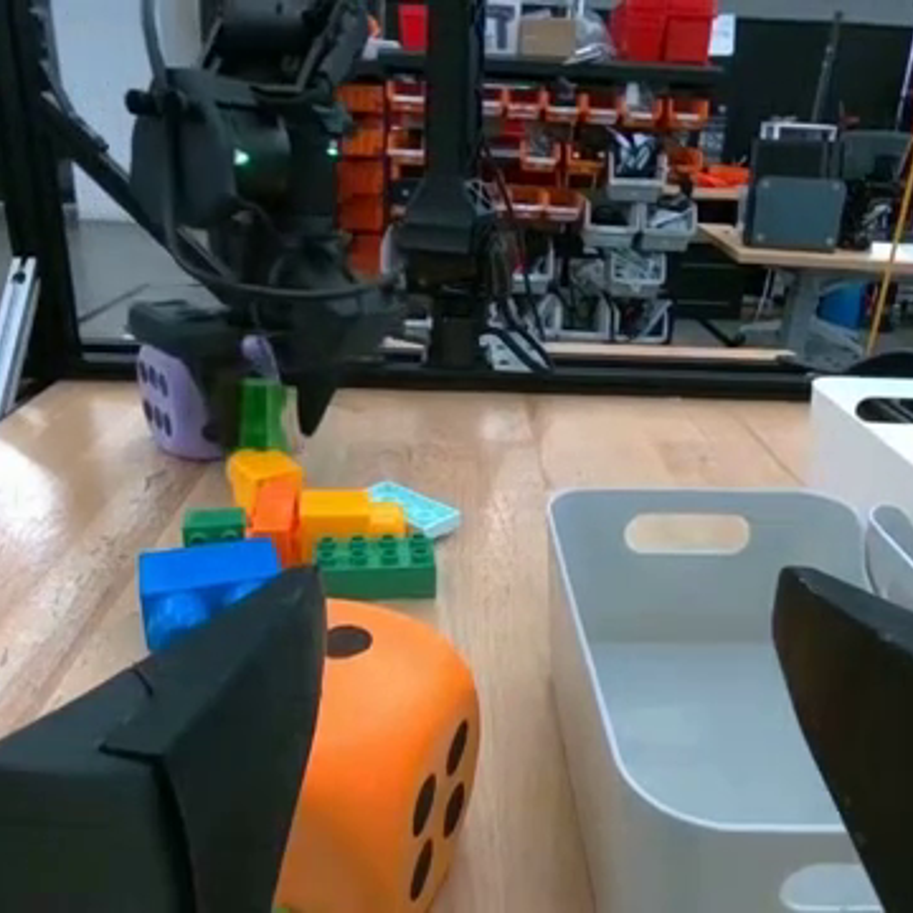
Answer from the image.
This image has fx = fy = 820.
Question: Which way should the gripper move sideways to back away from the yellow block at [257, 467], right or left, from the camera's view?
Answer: right

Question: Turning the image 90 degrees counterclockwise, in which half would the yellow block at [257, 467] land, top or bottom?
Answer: bottom

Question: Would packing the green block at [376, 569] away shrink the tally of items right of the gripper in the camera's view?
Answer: no

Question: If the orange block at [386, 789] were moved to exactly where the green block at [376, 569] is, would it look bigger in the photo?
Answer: no

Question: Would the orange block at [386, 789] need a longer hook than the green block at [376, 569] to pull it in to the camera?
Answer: no

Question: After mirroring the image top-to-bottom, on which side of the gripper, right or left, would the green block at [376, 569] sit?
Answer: left

